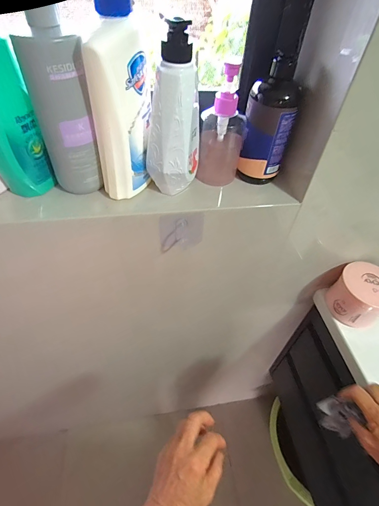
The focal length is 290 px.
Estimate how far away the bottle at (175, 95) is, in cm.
36.5
